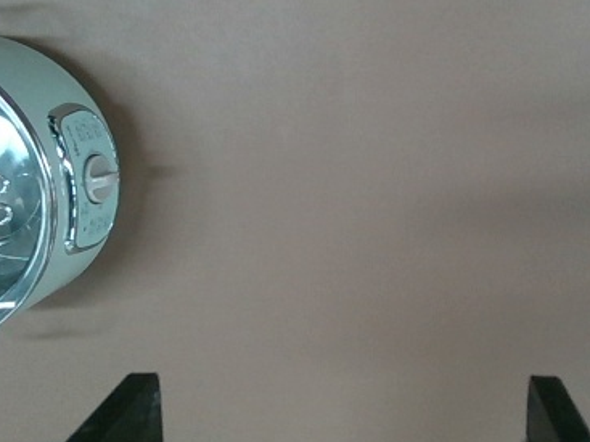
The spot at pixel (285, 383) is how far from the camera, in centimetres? 65.9
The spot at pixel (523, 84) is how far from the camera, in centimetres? 55.1
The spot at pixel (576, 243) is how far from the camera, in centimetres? 58.2
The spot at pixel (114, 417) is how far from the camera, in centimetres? 13.7
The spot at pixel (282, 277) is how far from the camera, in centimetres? 63.1
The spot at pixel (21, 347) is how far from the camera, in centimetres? 68.7
